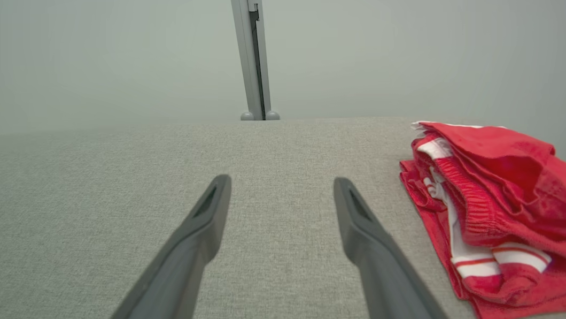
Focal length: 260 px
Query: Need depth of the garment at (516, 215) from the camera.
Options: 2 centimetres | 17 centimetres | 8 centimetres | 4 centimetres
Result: 17 centimetres
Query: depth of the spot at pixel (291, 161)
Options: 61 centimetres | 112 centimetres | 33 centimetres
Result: 33 centimetres
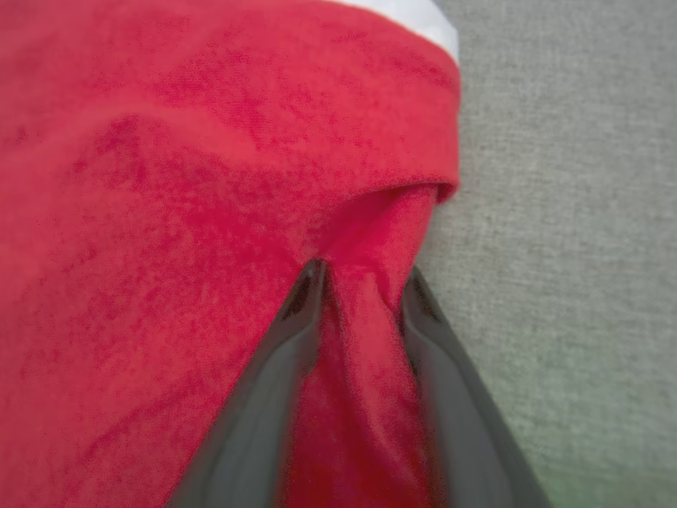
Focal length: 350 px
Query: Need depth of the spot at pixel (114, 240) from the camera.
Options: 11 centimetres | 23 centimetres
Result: 11 centimetres
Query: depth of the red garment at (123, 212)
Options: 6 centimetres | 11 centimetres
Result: 11 centimetres
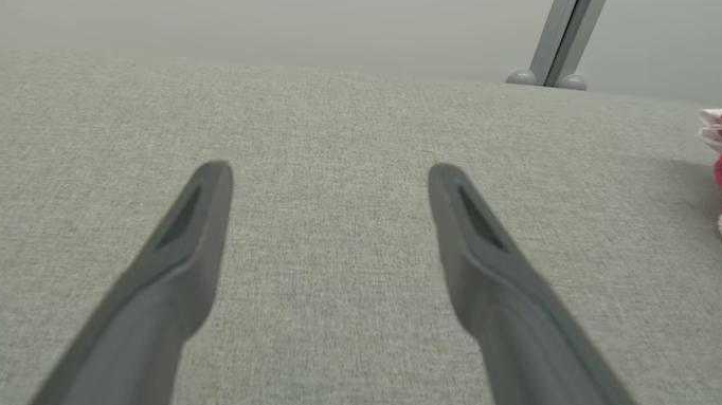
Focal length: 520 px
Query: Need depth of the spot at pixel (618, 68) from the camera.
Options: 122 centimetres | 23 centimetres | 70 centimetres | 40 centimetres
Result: 70 centimetres
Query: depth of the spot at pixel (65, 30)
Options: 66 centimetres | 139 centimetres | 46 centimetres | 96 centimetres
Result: 66 centimetres
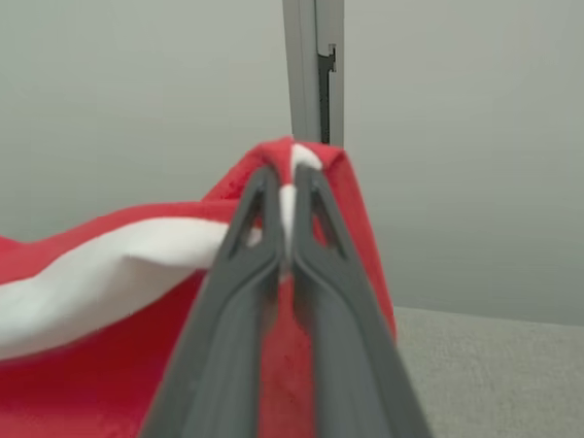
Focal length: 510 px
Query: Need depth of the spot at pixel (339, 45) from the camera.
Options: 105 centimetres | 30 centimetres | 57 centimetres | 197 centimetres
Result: 57 centimetres
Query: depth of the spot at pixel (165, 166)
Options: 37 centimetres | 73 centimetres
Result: 73 centimetres
